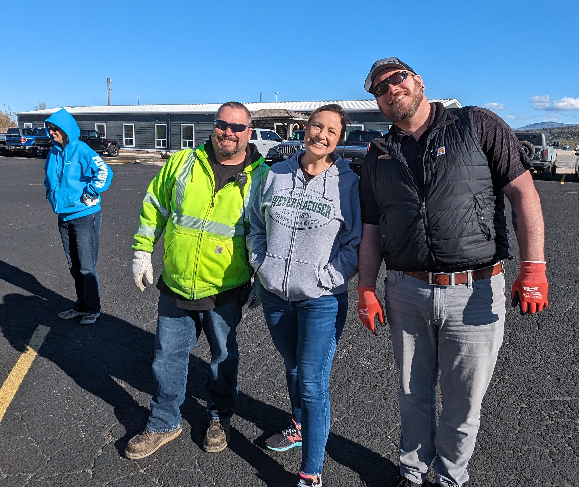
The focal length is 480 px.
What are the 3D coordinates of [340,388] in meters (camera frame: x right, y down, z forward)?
(0.37, 1.06, 3.49)

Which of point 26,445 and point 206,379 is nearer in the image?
point 26,445

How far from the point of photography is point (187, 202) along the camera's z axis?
269 cm

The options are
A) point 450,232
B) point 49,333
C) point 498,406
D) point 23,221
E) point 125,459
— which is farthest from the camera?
point 23,221

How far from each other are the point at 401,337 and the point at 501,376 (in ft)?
5.53

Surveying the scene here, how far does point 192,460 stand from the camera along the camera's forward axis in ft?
8.98

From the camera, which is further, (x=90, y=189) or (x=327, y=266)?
(x=90, y=189)

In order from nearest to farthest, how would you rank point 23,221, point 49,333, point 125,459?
point 125,459 < point 49,333 < point 23,221

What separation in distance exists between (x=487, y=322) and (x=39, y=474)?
2.48m

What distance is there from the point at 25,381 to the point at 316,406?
2.38m

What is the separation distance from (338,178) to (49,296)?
4.18 metres

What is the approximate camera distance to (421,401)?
8.18ft

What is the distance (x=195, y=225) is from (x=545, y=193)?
14.6m

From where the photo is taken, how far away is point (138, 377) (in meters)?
3.65

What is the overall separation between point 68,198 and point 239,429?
2741 millimetres

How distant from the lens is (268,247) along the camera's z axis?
2.46m

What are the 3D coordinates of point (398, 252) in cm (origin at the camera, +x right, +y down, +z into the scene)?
(53, 4, 231)

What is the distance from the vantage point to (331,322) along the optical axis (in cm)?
243

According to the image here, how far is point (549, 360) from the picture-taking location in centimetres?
387

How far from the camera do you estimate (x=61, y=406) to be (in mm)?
3221

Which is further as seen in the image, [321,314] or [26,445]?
[26,445]

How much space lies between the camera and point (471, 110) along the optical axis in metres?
2.23

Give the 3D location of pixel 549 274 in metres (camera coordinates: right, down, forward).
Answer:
(3.32, 0.39, 6.07)
